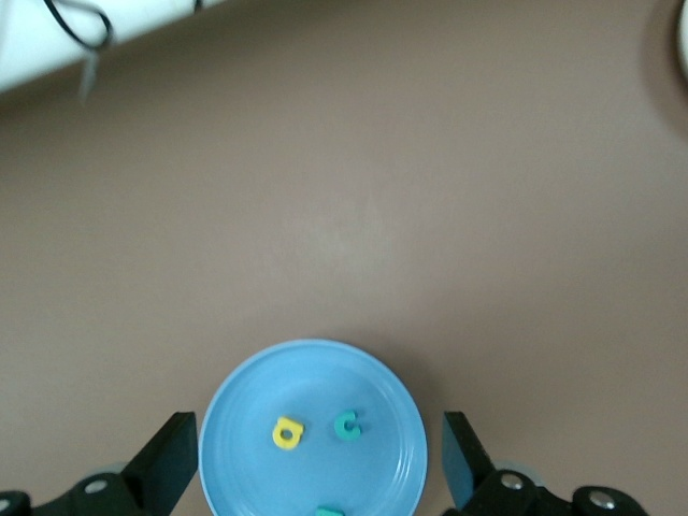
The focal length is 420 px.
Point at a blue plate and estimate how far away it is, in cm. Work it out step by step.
Location: (306, 382)
Edges: (202, 427), (423, 427)
Apparent size = 423 - 202 = 221 px
Physical size ≈ 19.1 cm
Distance from the camera = focal length × physical size / apparent size = 420 × 19.1 / 221 = 36.3 cm
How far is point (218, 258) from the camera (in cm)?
39.6
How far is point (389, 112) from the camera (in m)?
0.40
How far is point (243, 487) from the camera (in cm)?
37.1
